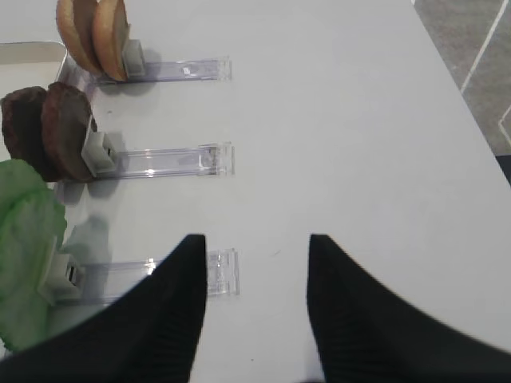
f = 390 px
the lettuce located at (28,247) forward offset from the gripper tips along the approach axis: 129 mm.
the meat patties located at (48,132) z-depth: 321 mm.
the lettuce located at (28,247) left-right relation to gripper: Left.
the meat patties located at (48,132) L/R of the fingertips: Left.
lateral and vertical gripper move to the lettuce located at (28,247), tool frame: 156 mm to the left, 74 mm down.
